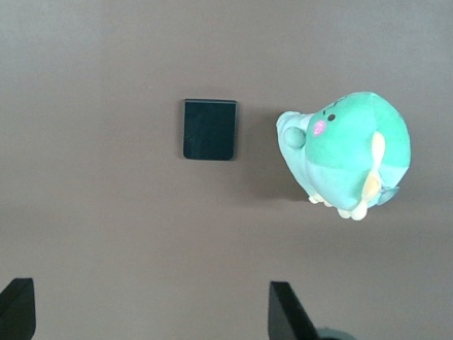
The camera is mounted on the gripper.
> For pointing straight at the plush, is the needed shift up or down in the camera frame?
up
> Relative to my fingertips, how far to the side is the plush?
right by 0.178 m
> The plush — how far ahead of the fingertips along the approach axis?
~0.230 m
